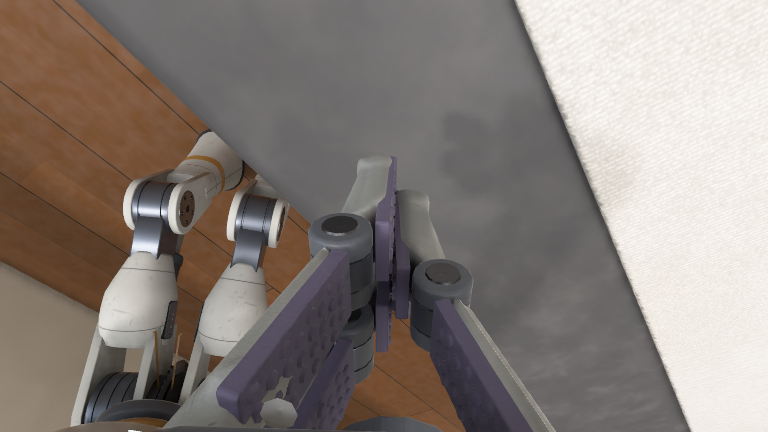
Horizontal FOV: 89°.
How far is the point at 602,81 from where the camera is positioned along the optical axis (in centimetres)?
22.4

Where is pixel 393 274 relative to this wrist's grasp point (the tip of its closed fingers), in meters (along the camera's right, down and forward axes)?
(0.000, 0.011, -0.023)

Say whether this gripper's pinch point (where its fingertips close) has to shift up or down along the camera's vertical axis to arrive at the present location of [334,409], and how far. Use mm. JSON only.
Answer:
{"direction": "down", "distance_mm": 38}

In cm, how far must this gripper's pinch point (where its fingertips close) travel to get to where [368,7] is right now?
13.8

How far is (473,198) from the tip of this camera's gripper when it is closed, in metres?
0.169

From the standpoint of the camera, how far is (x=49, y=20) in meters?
0.863

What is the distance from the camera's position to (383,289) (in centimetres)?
11.2

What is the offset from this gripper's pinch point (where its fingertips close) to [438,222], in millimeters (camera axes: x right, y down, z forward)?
(39, -1, 170)

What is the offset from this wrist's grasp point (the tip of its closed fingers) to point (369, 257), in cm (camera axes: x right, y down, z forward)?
(-0.6, 0.4, -4.2)

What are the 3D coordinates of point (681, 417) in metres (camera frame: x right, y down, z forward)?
(0.404, 0.274, 0.532)

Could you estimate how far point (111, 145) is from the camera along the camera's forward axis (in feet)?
3.481

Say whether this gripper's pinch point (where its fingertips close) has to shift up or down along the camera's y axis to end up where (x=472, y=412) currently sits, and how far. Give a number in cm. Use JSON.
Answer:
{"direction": "down", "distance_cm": 3.1}

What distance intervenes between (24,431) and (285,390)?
169.0 cm

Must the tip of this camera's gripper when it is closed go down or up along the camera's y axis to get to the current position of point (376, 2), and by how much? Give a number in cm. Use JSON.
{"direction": "up", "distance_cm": 11.8}

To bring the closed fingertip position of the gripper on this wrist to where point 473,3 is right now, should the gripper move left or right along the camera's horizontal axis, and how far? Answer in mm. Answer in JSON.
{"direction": "right", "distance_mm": 44}

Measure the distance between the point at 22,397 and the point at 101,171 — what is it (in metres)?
0.779

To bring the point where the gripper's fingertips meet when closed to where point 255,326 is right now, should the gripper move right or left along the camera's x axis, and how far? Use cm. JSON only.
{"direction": "left", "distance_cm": 2.4}

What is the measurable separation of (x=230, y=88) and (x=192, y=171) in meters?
0.645

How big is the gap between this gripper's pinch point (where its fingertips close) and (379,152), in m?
0.139

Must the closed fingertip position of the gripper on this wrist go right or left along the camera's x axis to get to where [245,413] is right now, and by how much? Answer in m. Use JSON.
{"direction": "left", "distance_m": 0.022}
